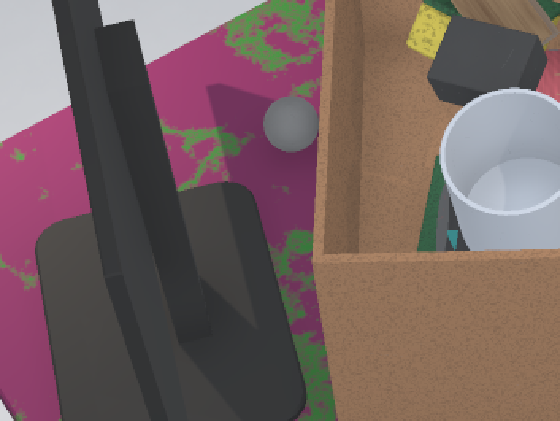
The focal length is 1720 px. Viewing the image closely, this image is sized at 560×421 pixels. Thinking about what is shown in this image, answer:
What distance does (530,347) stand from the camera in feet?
3.459

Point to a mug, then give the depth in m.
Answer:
(524, 170), 1.142 m

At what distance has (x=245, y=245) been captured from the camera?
50.11 inches

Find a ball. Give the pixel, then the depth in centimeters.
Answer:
(291, 124), 130.3 centimeters

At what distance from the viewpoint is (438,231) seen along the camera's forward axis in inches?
46.88

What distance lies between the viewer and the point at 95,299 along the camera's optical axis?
125.8 centimetres

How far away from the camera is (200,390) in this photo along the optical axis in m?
1.201

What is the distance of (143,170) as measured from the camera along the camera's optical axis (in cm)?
107.4

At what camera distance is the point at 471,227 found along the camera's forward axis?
1.075 m

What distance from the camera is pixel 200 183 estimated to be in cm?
132.6

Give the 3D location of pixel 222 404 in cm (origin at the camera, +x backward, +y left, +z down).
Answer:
(-119.2, 3.9, 13.3)

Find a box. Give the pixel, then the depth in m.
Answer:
(484, 61), 1.107 m
